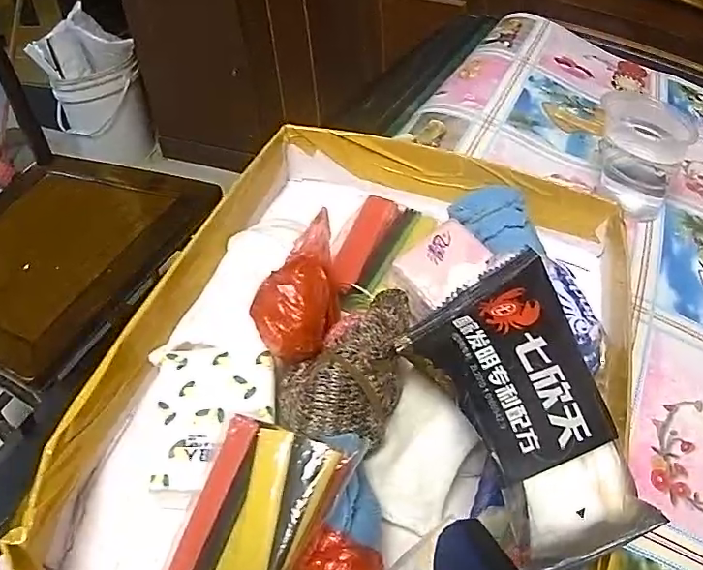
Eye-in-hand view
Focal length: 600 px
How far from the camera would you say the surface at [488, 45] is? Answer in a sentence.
The surface at [488, 45] sits about 614 millimeters away.
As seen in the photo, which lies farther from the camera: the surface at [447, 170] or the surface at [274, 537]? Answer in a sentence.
The surface at [447, 170] is further away.
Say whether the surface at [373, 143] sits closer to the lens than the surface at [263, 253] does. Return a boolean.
False
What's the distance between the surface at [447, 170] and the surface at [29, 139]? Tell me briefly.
Estimated: 893 millimeters.
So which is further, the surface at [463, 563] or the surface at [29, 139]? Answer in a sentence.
The surface at [29, 139] is the more distant one.
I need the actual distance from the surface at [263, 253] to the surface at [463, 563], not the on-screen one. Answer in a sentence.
It's about 237 millimeters.
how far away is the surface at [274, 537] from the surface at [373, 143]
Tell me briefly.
Approximately 268 millimeters.
